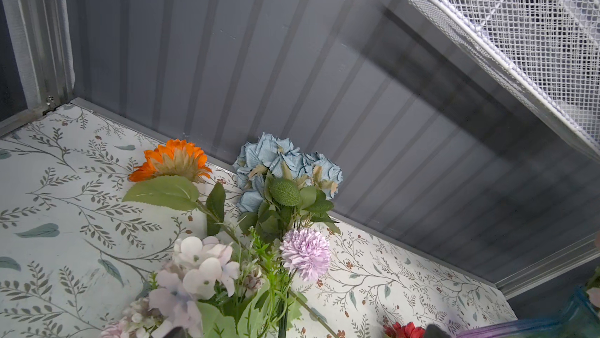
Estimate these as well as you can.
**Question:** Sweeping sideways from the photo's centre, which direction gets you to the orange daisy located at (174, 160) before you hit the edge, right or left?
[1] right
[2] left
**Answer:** 2

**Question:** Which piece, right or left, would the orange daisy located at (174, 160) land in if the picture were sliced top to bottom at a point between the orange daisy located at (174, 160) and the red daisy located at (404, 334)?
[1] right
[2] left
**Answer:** 2

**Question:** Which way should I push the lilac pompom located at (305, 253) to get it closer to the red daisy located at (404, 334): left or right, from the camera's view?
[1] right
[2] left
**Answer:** 1

